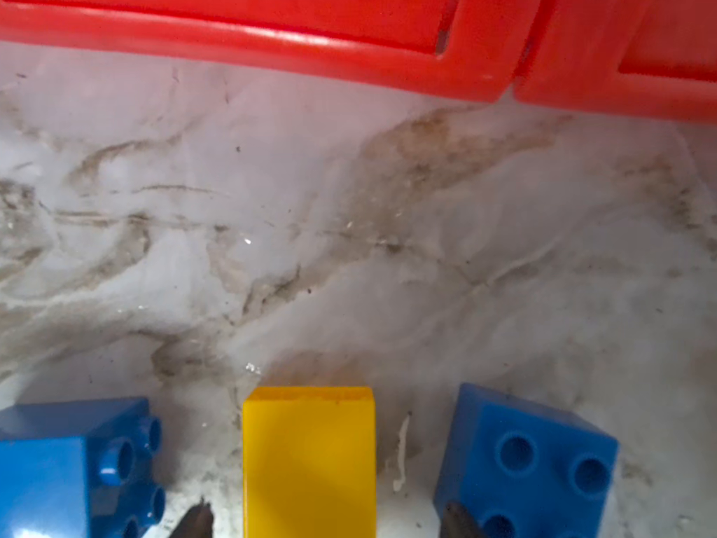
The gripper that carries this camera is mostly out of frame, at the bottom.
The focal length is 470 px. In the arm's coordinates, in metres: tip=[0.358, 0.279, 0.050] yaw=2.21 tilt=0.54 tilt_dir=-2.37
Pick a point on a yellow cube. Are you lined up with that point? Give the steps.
Yellow cube: pixel (306, 425)
Spot straight below the gripper: (326, 498)
Offset right in the image: about -0.004 m
Offset up in the image: about 0.016 m
Image right, in the arm's axes = (cos(yaw), sin(yaw)) = (cos(2.21), sin(2.21)) = (-0.597, 0.803)
Image up, in the arm's axes = (-sin(yaw), cos(yaw)) = (-0.803, -0.597)
Move = offset right * image right + offset up * image up = -0.004 * (-0.597, 0.803) + 0.016 * (-0.803, -0.597) = (-0.010, -0.013) m
Goal = tip + move = (0.358, 0.279) + (-0.010, -0.013) = (0.348, 0.266) m
Distance to move = sqrt((-0.010)^2 + (-0.013)^2) = 0.016 m
Lined up (within 0.02 m)? 0.016 < 0.02, so yes
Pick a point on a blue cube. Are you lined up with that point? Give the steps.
Blue cube: pixel (36, 492)
Spot straight below the gripper: (326, 498)
Offset right in the image: about -0.058 m
Offset up in the image: about 0.006 m
Image right, in the arm's axes = (cos(yaw), sin(yaw)) = (cos(2.21), sin(2.21)) = (-0.597, 0.803)
Image up, in the arm's axes = (-sin(yaw), cos(yaw)) = (-0.803, -0.597)
Move = offset right * image right + offset up * image up = -0.058 * (-0.597, 0.803) + 0.006 * (-0.803, -0.597) = (0.030, -0.050) m
Goal = tip + move = (0.358, 0.279) + (0.030, -0.050) = (0.388, 0.229) m
Distance to move = sqrt(0.030^2 + (-0.050)^2) = 0.058 m
Lined up (within 0.02 m)? 0.058 >= 0.02, so no
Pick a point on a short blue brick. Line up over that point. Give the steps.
Short blue brick: pixel (526, 468)
Spot straight below the gripper: (326, 498)
Offset right in the image: about 0.043 m
Offset up in the image: about 0.009 m
Image right, in the arm's axes = (cos(yaw), sin(yaw)) = (cos(2.21), sin(2.21)) = (-0.597, 0.803)
Image up, in the arm's axes = (-sin(yaw), cos(yaw)) = (-0.803, -0.597)
Move = offset right * image right + offset up * image up = 0.043 * (-0.597, 0.803) + 0.009 * (-0.803, -0.597) = (-0.033, 0.029) m
Goal = tip + move = (0.358, 0.279) + (-0.033, 0.029) = (0.325, 0.308) m
Distance to move = sqrt((-0.033)^2 + 0.029^2) = 0.044 m
Lined up before the move (within 0.02 m)? 0.044 >= 0.02, so no
